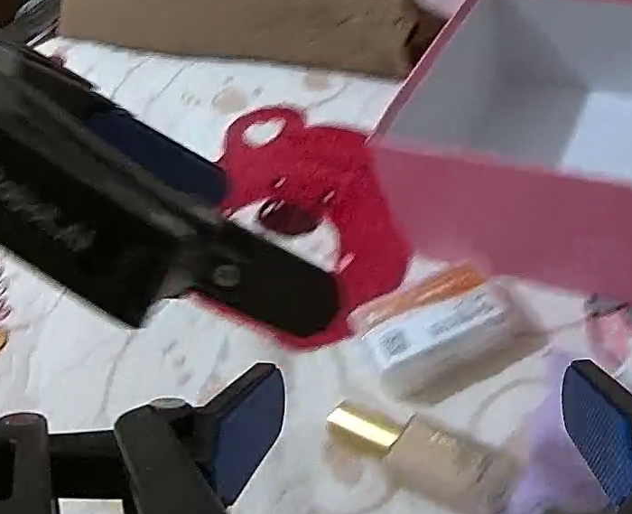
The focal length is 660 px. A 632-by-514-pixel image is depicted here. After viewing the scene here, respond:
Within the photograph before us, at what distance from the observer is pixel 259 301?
0.506 ft

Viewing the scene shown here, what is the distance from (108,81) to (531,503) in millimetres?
674

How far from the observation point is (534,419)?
0.359 meters

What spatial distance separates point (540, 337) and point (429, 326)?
0.071 metres

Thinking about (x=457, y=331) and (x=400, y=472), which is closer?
(x=400, y=472)

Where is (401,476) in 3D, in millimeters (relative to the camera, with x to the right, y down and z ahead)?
(43, 118, 346)

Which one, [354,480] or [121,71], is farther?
[121,71]

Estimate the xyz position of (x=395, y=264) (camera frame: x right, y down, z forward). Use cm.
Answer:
(5.6, 0.5, 47.0)

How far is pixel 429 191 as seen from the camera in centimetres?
39.9

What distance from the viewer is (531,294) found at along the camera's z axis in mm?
418

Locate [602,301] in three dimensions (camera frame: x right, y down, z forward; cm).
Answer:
(17.8, 2.9, 39.5)

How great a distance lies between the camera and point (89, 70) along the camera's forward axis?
0.805 m

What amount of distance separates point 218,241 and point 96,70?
747 millimetres

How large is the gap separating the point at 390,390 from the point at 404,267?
10.2cm

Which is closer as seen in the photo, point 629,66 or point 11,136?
point 11,136

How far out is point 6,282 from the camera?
57.0cm

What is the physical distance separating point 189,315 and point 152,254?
375mm

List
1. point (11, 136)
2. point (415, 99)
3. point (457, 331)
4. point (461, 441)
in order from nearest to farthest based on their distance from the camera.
point (11, 136) → point (461, 441) → point (457, 331) → point (415, 99)

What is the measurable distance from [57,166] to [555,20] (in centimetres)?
46.4

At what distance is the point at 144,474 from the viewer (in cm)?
7.9

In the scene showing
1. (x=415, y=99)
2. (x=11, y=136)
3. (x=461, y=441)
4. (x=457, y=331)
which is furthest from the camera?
(x=415, y=99)

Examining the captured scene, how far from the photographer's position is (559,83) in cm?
52.6

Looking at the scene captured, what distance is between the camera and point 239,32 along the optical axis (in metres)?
0.680
